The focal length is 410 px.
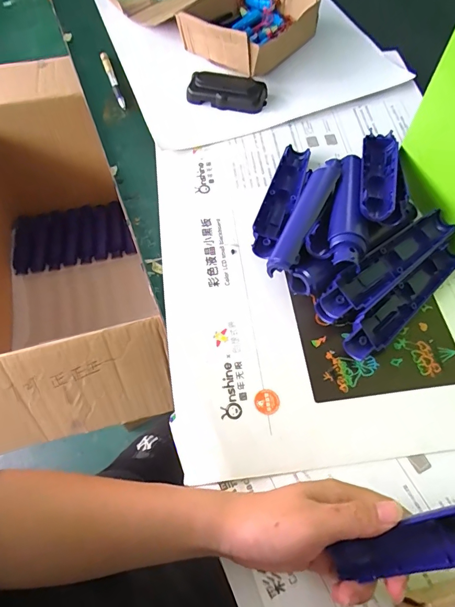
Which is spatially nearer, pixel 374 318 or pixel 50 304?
pixel 374 318

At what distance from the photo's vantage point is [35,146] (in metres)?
0.932

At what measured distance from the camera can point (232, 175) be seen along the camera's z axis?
0.509 m

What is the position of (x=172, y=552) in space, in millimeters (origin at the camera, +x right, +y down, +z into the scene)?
(-39, 175, 288)

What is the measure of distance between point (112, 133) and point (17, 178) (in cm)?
58.4

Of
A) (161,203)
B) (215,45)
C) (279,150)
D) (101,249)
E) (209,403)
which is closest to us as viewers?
(209,403)

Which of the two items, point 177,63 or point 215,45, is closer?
point 215,45

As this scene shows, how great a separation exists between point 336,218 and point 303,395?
0.181 metres

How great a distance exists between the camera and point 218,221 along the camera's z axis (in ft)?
1.536

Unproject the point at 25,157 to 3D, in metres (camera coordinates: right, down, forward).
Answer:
(-0.471, -0.342, 0.957)

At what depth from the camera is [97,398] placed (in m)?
0.599

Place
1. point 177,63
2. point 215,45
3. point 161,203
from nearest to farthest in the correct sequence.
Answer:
point 161,203 → point 215,45 → point 177,63

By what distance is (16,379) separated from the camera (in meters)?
0.558

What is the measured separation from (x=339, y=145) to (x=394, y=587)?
19.10 inches

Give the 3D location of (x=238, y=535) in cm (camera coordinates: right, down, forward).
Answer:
(0.7, 15.0, 26.6)

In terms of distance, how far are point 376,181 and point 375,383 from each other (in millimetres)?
223

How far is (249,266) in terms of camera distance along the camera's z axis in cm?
44.3

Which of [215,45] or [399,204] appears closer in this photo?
[399,204]

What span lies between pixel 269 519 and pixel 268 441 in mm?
89

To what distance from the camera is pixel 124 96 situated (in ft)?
1.883

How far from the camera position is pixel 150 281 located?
43.1cm

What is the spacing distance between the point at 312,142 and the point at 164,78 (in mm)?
283

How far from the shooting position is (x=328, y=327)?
0.405m
